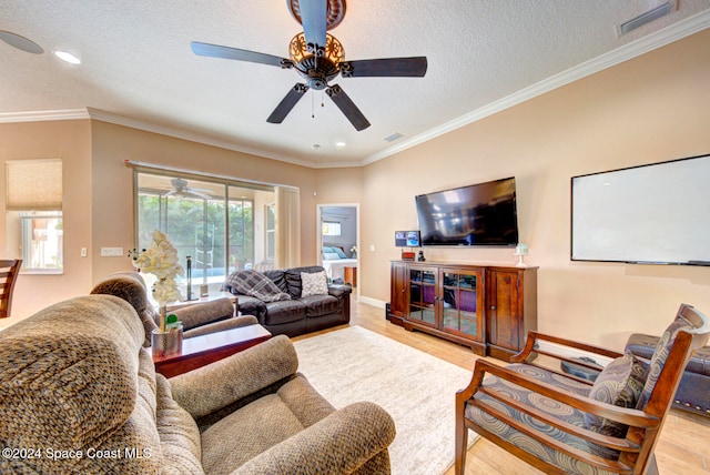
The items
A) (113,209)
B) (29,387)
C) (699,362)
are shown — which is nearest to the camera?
(29,387)

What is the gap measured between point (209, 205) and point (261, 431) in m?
4.09

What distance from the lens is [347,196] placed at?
5.53 m

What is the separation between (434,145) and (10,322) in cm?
619

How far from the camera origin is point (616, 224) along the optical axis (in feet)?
7.89

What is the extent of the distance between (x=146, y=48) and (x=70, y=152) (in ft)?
7.16

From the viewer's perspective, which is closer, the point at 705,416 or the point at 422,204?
the point at 705,416

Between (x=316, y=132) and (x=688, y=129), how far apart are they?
387 cm

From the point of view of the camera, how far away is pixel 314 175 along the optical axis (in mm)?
5621

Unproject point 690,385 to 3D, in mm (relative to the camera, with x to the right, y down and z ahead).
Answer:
(2309, 1019, 1812)

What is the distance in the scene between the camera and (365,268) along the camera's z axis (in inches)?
211

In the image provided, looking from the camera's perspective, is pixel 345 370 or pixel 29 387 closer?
pixel 29 387

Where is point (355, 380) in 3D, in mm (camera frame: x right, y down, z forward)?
(5, 1306, 2414)

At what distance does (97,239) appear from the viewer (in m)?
3.36

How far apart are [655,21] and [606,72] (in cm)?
45

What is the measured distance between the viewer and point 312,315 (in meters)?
3.63

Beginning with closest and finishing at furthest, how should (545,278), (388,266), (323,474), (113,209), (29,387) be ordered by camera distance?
(29,387) < (323,474) < (545,278) < (113,209) < (388,266)

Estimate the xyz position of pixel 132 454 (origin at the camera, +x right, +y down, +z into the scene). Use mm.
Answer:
(-439, 428, 520)

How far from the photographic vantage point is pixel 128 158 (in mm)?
3586

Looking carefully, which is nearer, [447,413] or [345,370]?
[447,413]

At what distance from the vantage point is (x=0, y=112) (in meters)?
3.27

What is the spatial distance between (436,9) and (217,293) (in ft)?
14.7

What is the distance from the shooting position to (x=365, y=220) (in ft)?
17.7
